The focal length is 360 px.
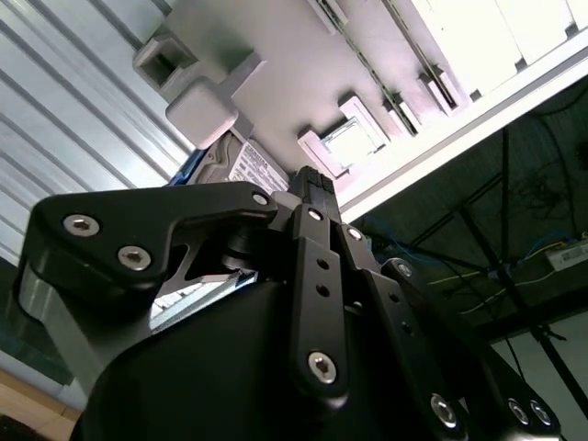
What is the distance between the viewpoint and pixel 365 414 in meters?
0.067

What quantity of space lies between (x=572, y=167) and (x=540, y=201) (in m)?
0.138

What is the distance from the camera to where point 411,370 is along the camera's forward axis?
0.072 m

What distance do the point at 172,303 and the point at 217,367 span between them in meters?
0.443

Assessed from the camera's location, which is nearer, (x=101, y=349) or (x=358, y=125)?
(x=101, y=349)

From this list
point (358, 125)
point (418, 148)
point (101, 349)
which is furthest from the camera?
point (418, 148)

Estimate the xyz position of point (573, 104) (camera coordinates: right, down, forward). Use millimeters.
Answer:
(828, -337, 1059)

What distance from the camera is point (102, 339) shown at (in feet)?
0.217

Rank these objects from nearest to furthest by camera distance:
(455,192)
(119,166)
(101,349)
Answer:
(101,349) → (119,166) → (455,192)

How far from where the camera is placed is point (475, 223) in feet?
4.154

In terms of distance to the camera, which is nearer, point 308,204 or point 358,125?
point 308,204

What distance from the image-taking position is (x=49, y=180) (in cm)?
38.1

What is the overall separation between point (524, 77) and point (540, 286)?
1421 millimetres

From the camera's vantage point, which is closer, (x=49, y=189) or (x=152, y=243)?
(x=152, y=243)

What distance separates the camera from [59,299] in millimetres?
69

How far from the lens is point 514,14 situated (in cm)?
27.7

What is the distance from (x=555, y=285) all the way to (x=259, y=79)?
1.581 metres

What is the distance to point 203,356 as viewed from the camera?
6.3 cm

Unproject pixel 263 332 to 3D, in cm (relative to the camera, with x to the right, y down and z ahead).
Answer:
(-0.6, 2.3, 7.5)

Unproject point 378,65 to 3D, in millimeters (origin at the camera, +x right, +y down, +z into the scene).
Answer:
(71, -125, 296)

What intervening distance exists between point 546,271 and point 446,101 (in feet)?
4.687

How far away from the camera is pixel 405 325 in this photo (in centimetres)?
8.6

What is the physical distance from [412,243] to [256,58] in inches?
44.77
